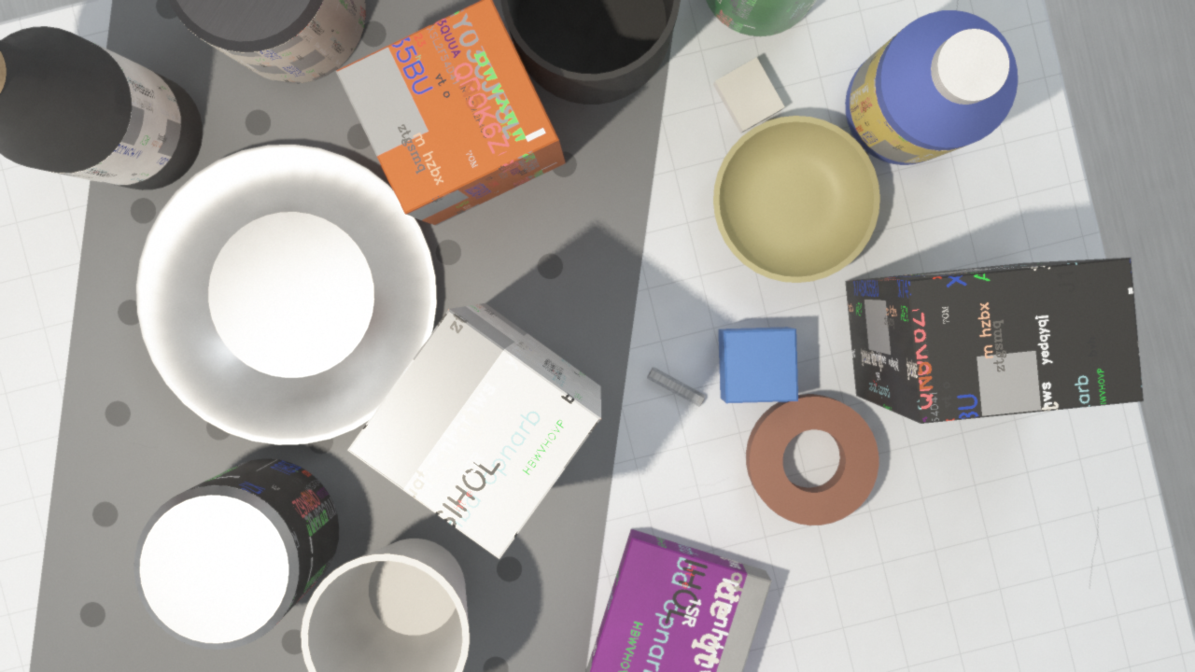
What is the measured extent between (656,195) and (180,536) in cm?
28.9

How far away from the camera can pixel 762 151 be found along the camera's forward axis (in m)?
0.75

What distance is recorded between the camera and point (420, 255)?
0.74 m

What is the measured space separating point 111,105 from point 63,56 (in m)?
0.03

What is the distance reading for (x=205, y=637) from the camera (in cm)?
65.5

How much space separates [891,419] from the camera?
30.02 inches

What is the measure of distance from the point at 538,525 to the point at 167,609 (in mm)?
196

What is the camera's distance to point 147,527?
25.83 inches

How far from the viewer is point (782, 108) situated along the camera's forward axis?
748 millimetres

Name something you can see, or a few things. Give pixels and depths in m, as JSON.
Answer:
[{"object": "can", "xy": [235, 553], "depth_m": 0.654}, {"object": "block", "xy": [758, 365], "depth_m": 0.726}]

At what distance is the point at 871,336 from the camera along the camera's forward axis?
2.297 ft

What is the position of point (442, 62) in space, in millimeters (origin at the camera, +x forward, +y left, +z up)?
(632, 66, 118)

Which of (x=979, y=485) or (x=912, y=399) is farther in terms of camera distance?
(x=979, y=485)

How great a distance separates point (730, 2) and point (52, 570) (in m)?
0.45

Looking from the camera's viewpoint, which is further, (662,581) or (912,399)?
(662,581)

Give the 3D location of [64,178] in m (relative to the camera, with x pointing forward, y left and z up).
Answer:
(0.759, 0.275, 0.081)

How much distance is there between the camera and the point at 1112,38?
60.76 inches

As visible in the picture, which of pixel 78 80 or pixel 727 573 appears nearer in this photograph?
pixel 78 80
